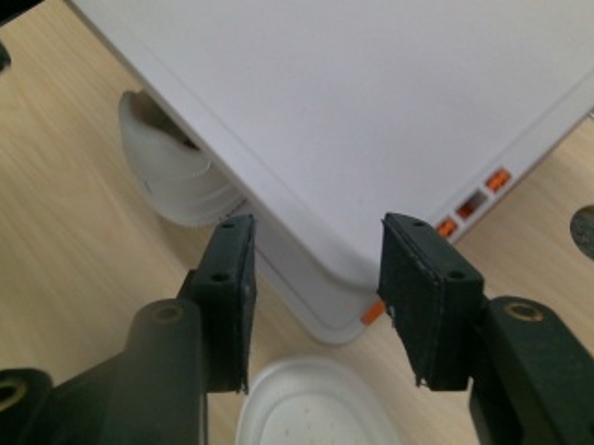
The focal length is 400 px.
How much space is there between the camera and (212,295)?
0.239ft

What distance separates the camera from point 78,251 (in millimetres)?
313

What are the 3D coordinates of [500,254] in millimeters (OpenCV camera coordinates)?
(150, 24, 303)

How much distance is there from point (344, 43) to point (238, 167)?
0.071m

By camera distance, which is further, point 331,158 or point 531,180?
point 531,180

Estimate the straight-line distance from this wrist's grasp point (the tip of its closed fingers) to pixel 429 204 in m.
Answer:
0.044

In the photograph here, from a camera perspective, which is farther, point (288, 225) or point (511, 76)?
point (511, 76)

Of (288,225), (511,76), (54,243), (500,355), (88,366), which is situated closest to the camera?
(500,355)

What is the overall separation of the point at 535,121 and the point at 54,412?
6.30 inches

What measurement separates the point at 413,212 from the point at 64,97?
0.372m

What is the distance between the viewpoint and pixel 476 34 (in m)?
0.162

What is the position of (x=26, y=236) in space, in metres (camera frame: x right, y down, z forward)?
(-0.220, 0.011, 0.319)

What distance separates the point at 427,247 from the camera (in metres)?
0.082

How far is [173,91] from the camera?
155 mm

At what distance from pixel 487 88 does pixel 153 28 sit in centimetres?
13.9

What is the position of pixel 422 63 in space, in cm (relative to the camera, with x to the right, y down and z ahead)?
(4.8, -6.1, 15.7)

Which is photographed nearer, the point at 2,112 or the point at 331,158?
the point at 331,158

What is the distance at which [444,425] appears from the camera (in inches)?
10.23

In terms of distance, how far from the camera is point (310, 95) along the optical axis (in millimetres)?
153

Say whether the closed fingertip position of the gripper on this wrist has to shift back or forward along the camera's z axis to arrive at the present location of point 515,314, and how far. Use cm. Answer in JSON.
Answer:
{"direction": "back", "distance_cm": 4.3}

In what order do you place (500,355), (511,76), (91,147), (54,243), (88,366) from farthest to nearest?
1. (91,147)
2. (54,243)
3. (88,366)
4. (511,76)
5. (500,355)

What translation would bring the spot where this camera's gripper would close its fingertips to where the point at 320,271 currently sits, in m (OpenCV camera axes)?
(0.002, 0.009, 0.014)

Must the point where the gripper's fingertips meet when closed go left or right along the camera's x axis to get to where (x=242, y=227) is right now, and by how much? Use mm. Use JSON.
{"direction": "left", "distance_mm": 18}

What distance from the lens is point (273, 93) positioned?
6.06 inches

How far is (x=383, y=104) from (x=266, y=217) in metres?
0.061

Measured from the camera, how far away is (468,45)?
0.160 m

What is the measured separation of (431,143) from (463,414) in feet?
0.663
